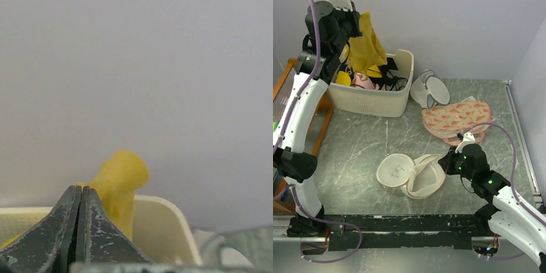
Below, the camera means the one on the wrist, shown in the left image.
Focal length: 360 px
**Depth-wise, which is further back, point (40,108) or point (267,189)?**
Point (267,189) is farther.

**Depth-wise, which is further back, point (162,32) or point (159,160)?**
Point (159,160) is farther.

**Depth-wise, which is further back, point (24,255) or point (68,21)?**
Point (68,21) is farther.

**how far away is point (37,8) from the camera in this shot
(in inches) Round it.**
About 13 in.

